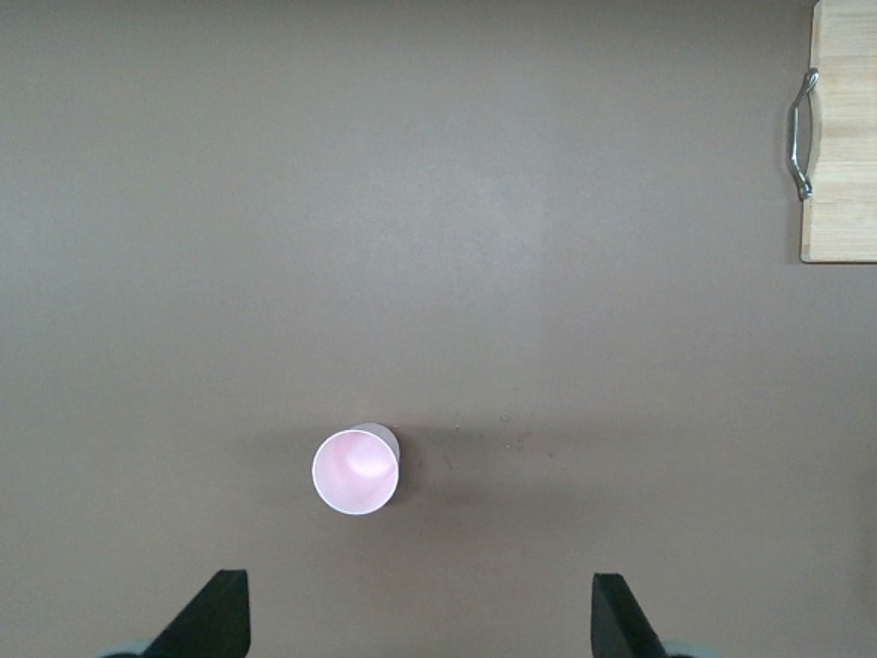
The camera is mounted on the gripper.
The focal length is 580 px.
With respect to the gripper, is the cup located on the left or on the right?
[A] right [B] left
B
how much further does the gripper need to advance to be level with the cup
[A] 0.906 metres [B] 0.415 metres [C] 0.087 metres [D] 0.190 metres
B
